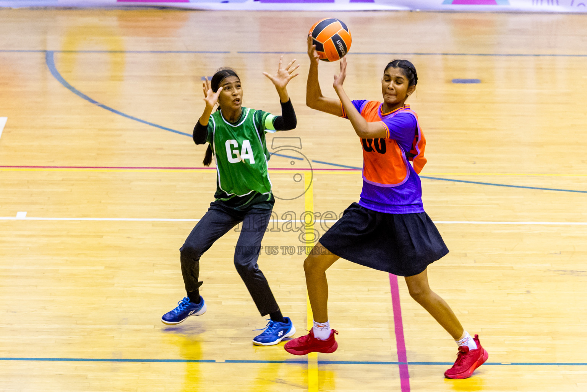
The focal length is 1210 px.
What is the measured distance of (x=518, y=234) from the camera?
1112 cm

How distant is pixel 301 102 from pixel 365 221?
9.50 metres

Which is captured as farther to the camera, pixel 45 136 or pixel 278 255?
pixel 45 136

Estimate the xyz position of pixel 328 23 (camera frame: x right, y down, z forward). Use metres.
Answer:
(0.23, -1.14, 8.02)

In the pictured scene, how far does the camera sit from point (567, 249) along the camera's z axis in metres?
10.7

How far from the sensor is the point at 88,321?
8937 mm

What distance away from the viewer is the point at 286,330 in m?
8.58

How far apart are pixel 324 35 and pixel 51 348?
2.87 m

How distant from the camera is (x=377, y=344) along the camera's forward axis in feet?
28.1

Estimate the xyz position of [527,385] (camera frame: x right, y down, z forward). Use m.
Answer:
(1.50, 1.21, 7.75)

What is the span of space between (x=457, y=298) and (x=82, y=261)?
3222 millimetres

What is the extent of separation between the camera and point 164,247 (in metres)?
10.8

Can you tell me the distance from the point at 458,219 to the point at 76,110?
6514mm

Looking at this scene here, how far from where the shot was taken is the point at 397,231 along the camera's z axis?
7.25 metres

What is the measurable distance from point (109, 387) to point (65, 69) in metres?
11.8

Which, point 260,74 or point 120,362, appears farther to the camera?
point 260,74

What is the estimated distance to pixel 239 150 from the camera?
7.99m

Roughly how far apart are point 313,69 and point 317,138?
306 inches

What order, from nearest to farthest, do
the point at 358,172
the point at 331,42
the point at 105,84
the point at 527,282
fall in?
the point at 331,42
the point at 527,282
the point at 358,172
the point at 105,84

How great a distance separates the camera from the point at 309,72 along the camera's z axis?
735 cm

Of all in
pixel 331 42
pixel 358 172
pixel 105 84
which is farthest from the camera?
pixel 105 84

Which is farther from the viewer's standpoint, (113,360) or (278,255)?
(278,255)

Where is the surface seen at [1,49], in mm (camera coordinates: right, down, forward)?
(-4852, -2437, 20078)
